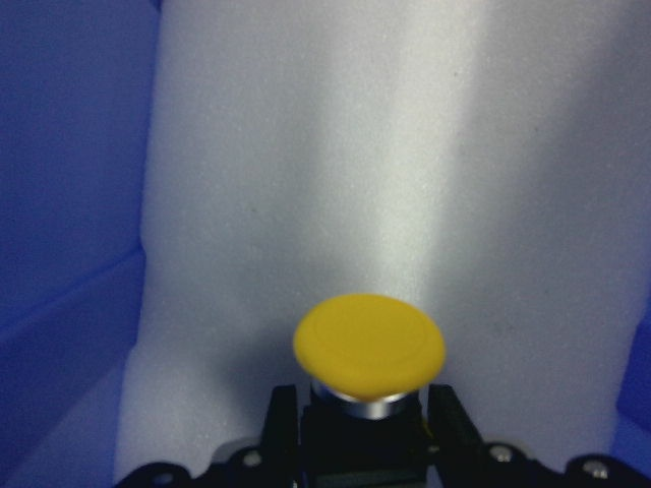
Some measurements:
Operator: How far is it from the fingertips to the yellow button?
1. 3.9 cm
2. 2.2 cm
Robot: 1
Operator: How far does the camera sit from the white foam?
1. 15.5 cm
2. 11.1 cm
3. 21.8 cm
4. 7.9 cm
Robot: 1
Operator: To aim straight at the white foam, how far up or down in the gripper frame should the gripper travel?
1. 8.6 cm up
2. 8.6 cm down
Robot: 1
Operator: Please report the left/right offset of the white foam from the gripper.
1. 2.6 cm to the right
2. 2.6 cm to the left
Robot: 1
